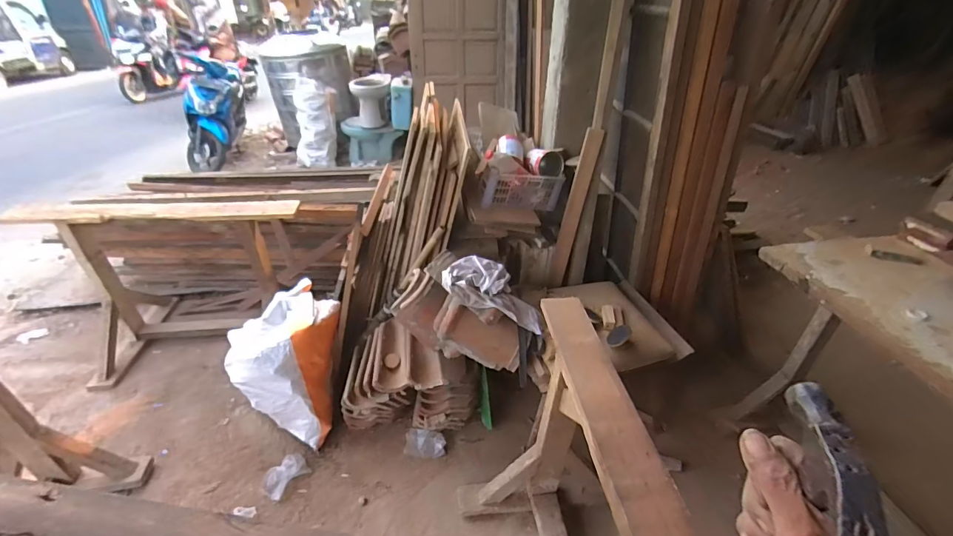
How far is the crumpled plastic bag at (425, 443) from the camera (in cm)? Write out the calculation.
Edge pixels: (405, 443), (446, 443)
Physical size ~ 16.0 cm
Size in the image = 446 - 405 = 41 px
Focal length ~ 420 px
Distance from the camera = focal length * physical size / size in the image = 420 * 16.0 / 41 = 163.9 cm
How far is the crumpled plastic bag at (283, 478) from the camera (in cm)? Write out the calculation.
Edge pixels: (265, 493), (304, 457)
Physical size ~ 18.9 cm
Size in the image = sqrt((304 - 265)**2 + (493 - 457)**2) = 53 px
Distance from the camera = focal length * physical size / size in the image = 420 * 18.9 / 53 = 149.8 cm
